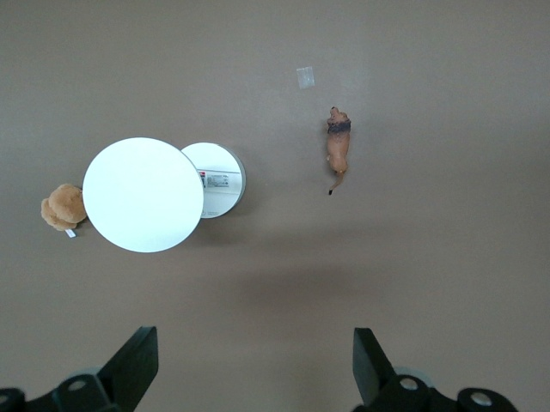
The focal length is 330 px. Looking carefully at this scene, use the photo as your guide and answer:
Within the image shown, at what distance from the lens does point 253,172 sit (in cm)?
54.0

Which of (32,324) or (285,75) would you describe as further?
(32,324)

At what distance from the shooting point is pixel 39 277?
590mm

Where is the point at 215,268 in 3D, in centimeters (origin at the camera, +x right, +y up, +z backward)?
(-10.7, -10.0, -56.9)

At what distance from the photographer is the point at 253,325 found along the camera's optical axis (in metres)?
0.582

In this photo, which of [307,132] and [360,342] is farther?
[307,132]

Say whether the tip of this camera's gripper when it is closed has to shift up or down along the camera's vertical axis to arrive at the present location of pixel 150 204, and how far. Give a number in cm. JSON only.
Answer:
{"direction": "up", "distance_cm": 6.7}

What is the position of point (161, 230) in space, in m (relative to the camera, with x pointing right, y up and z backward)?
(-0.119, -0.021, -0.339)

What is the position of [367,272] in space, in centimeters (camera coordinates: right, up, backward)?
(15.0, -10.5, -55.6)

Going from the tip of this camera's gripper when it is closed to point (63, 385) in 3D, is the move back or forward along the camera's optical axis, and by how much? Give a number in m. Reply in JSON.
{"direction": "back", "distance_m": 0.060}

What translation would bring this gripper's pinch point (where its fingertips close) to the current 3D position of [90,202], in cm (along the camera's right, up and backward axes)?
(-17.4, 7.0, -16.2)

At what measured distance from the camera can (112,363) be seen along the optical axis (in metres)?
0.118

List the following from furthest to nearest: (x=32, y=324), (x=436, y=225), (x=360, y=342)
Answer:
(x=32, y=324), (x=436, y=225), (x=360, y=342)

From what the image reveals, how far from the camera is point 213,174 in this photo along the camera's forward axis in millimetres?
514

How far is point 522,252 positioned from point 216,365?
55.4 cm

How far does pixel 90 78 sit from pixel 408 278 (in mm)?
613

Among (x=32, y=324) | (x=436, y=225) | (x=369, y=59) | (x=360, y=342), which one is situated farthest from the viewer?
(x=32, y=324)

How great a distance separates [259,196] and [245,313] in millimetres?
207

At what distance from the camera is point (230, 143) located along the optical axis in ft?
1.752

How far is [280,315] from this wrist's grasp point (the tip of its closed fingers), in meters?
0.430

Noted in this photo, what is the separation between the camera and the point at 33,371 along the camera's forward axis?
0.622 m

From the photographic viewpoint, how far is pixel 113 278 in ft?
1.911

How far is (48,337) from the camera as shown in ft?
1.998

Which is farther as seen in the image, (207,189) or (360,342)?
(207,189)

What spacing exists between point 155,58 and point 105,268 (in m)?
0.363

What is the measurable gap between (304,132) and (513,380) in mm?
557

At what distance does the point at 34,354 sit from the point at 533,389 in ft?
2.940
